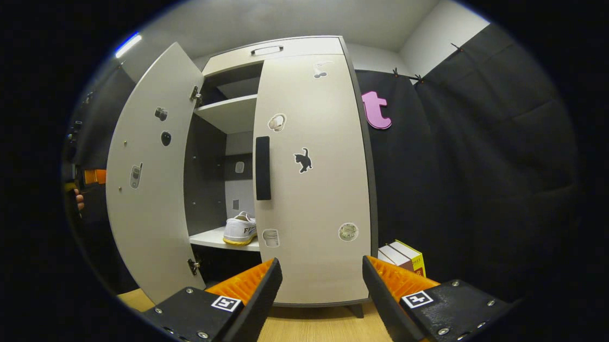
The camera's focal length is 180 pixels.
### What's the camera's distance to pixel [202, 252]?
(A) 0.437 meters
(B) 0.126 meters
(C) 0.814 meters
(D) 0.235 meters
A

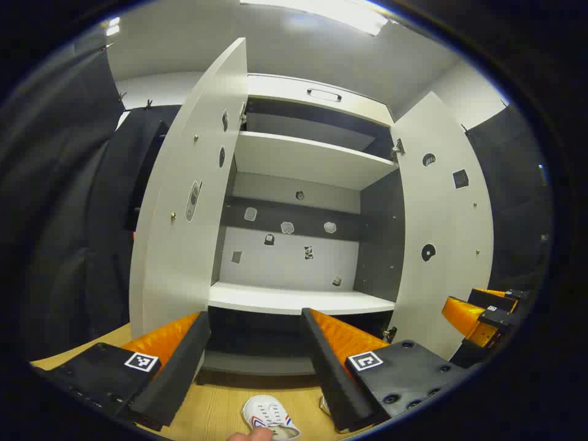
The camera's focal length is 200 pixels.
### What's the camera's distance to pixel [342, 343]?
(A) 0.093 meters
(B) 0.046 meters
A

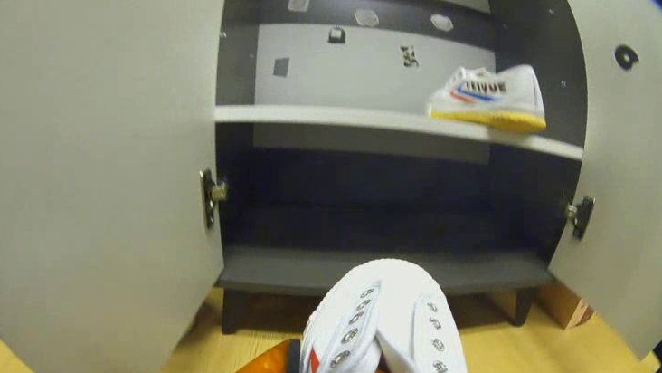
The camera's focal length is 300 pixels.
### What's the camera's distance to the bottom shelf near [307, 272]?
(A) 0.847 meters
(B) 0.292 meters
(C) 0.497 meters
B

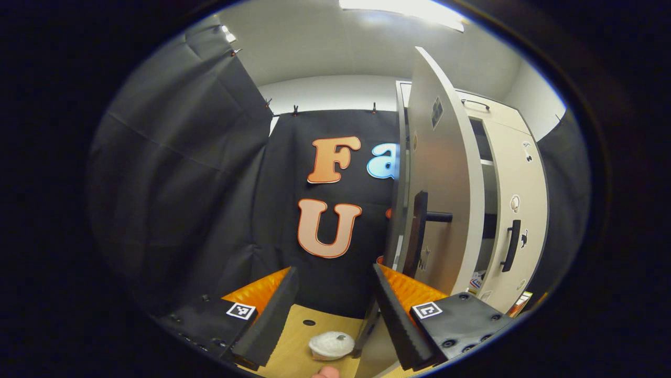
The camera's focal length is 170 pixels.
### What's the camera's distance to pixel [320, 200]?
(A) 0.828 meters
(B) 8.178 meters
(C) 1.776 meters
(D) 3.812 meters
A

